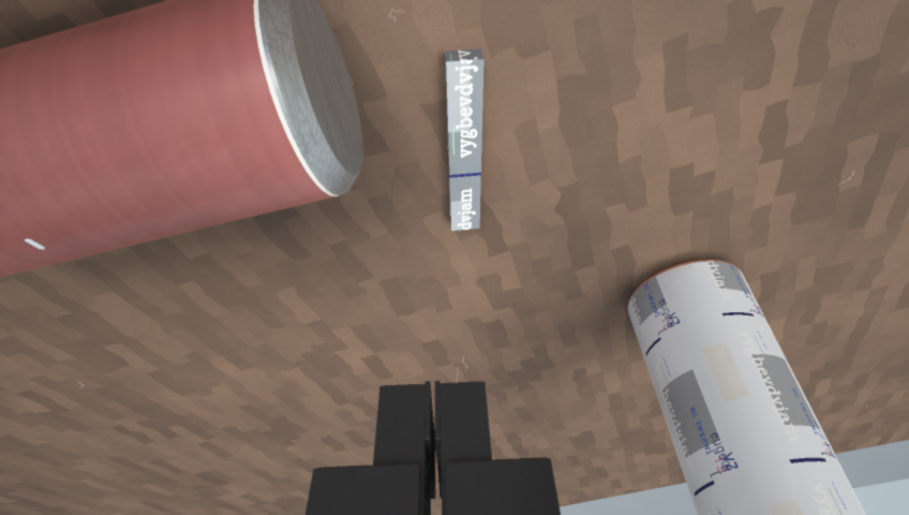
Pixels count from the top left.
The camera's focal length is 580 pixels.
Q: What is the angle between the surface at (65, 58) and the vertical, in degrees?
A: 13 degrees.
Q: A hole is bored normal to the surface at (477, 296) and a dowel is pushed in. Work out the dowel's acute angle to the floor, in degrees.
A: 90 degrees.
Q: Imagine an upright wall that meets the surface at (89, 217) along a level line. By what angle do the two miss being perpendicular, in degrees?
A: 0 degrees.
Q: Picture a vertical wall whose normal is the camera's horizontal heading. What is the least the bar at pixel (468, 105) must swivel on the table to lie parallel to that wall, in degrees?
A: 89 degrees.
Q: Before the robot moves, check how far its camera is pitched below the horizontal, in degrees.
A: 39 degrees.
